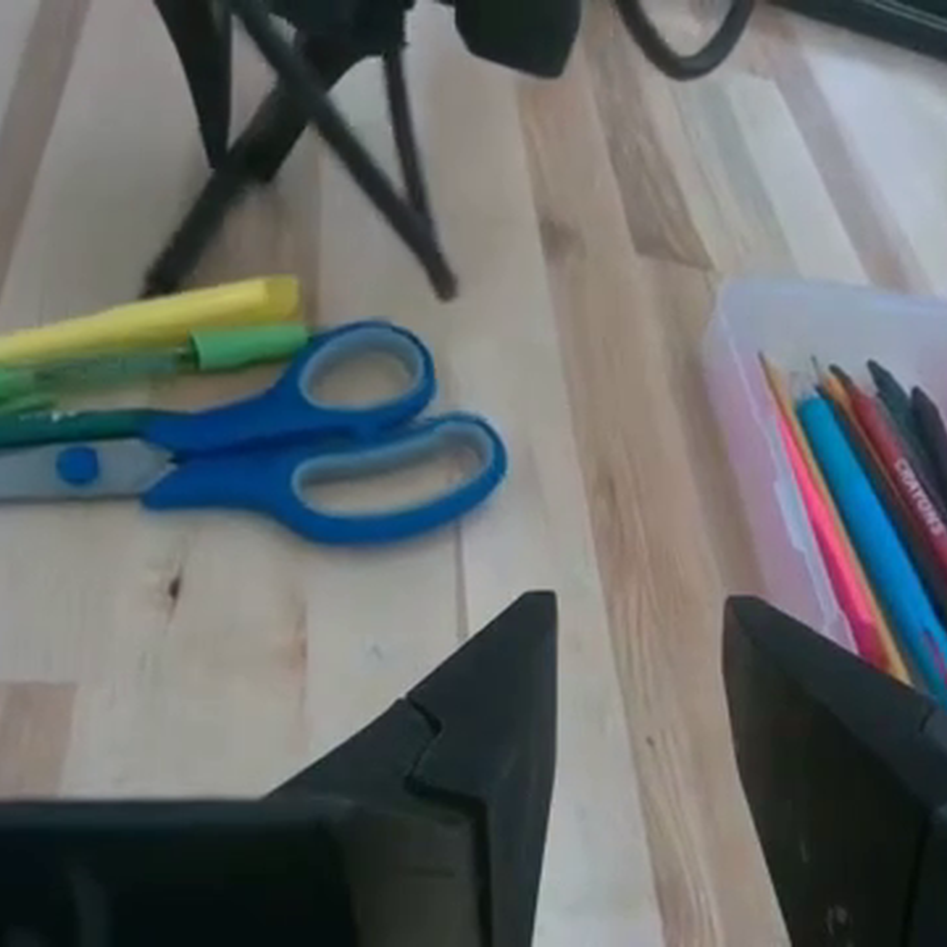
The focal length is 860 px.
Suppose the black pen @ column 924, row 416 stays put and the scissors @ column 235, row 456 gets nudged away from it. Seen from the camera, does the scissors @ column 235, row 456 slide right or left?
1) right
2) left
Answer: 2)
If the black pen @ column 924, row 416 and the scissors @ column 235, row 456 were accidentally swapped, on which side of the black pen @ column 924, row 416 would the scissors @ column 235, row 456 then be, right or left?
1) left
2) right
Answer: 2)
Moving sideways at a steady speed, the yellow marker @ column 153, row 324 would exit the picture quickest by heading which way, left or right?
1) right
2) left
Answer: 2)
